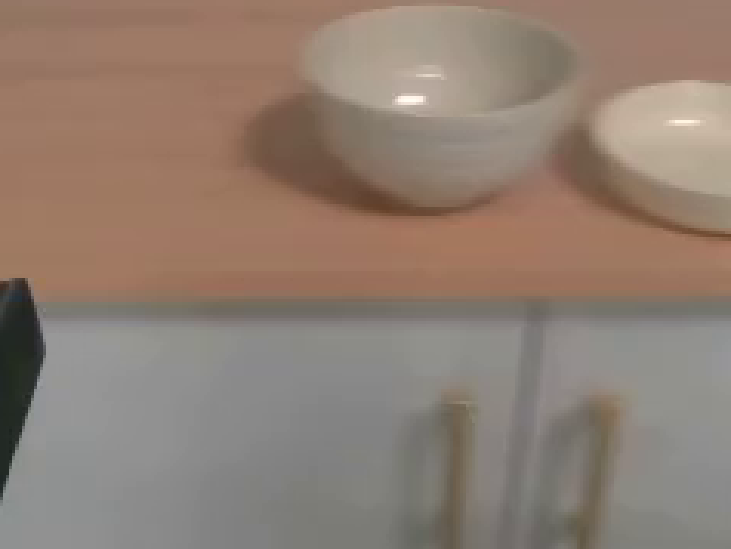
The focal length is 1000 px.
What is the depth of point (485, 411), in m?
0.533
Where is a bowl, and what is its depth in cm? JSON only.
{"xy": [442, 81], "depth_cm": 57.6}
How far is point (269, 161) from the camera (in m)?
0.580
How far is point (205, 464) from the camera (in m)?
0.560
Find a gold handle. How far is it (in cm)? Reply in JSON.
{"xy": [606, 411], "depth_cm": 53.0}
